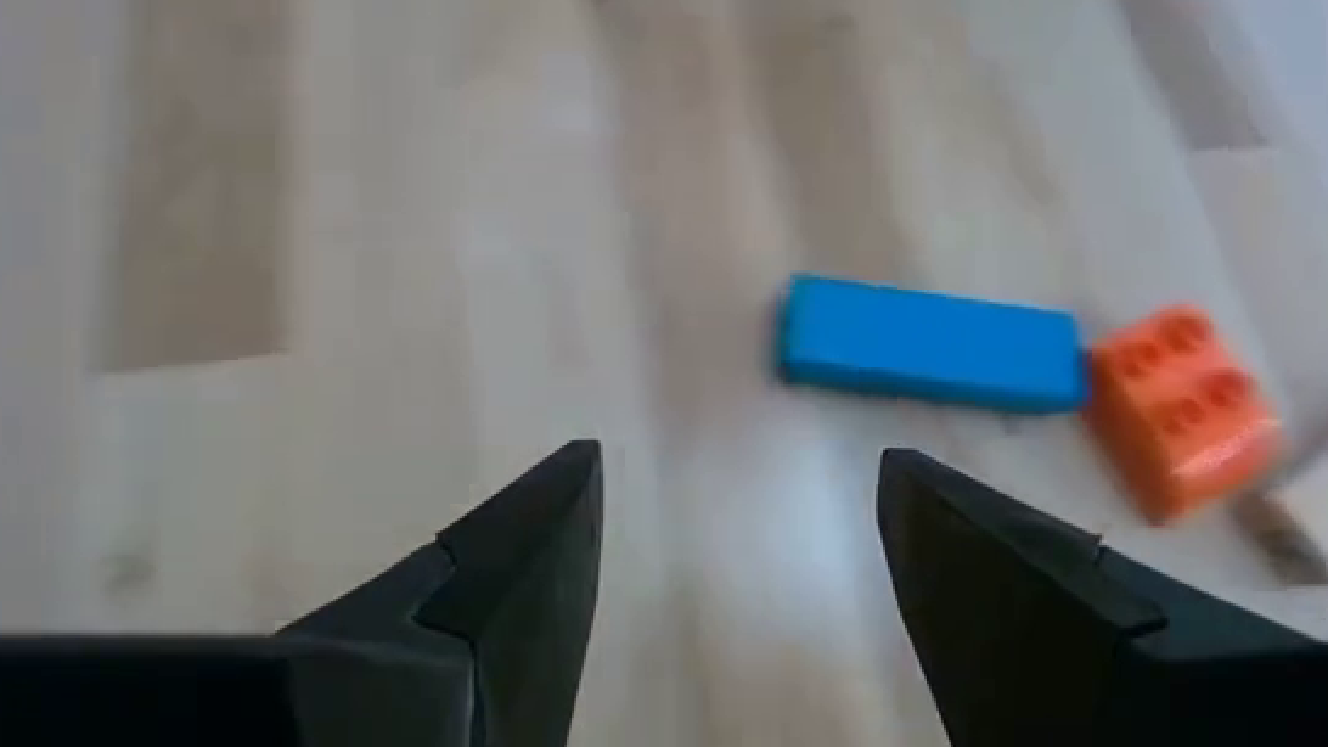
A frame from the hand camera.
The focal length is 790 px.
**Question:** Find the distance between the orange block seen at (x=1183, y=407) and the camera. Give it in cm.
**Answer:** 19.1cm

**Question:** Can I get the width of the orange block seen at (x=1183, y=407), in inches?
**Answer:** 1.5in

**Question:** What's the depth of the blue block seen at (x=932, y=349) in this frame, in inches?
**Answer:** 7.7in

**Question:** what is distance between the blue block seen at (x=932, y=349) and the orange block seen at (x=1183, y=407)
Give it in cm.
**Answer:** 6.2cm

